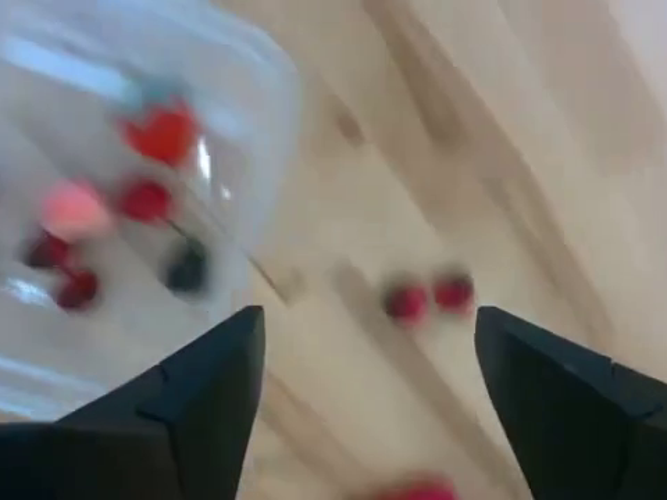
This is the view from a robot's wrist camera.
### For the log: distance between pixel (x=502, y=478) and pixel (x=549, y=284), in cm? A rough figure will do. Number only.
14

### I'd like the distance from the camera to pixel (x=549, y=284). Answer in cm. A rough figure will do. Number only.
27

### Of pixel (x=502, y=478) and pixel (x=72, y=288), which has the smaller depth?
pixel (x=72, y=288)

